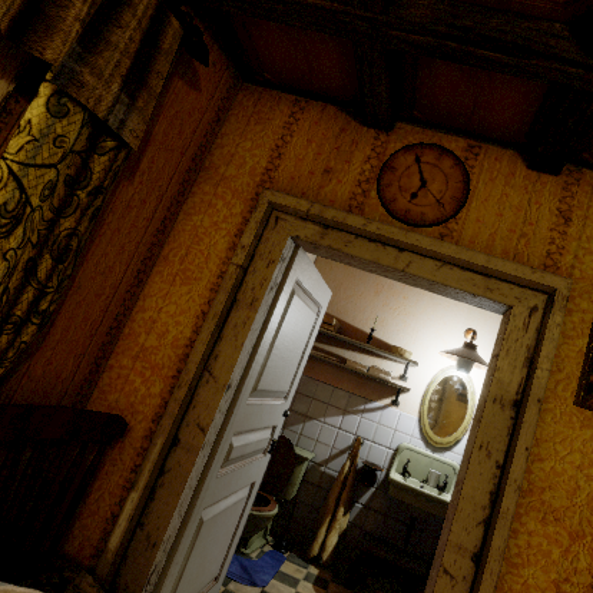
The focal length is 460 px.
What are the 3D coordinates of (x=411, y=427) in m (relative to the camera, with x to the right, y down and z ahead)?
(1.14, 1.26, 4.45)

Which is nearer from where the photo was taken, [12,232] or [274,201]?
[12,232]

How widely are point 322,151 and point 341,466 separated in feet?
10.7

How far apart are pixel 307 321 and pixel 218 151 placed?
1187 mm

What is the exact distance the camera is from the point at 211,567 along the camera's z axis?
2816 millimetres

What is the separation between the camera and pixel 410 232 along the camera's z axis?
209cm

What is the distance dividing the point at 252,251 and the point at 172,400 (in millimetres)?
769

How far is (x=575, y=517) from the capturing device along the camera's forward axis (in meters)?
1.75

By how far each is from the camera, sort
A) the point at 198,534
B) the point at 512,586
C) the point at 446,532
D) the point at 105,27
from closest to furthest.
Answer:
the point at 105,27
the point at 512,586
the point at 446,532
the point at 198,534

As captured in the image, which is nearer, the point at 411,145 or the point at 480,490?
the point at 480,490

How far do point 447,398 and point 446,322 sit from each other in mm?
751

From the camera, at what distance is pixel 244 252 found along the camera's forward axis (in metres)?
2.26

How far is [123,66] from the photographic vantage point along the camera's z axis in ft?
4.91

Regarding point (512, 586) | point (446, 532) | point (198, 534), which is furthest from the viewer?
point (198, 534)

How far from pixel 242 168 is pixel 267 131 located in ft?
0.81

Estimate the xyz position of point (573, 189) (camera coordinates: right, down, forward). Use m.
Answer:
(1.32, -0.51, 2.01)

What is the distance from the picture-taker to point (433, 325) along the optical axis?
4602 mm

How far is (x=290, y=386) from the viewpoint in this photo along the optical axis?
3209 millimetres

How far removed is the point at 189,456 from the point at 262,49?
1950 mm

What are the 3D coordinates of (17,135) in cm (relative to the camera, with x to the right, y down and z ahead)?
(-77, -46, 137)

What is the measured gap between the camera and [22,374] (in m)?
1.90

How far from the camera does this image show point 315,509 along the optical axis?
4.51 metres
